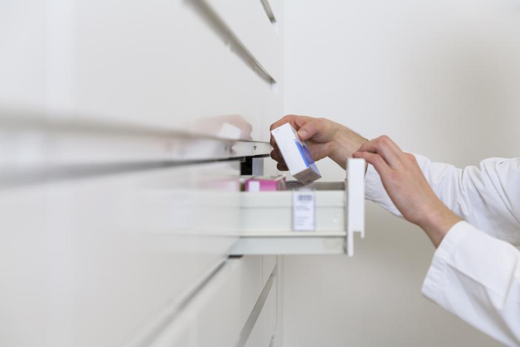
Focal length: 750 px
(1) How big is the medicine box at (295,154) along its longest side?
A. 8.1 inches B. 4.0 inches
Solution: B
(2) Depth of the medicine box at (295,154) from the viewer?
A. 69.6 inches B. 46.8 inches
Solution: B
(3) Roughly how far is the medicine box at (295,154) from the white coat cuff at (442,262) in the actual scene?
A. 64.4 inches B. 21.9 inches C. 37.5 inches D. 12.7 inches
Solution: D
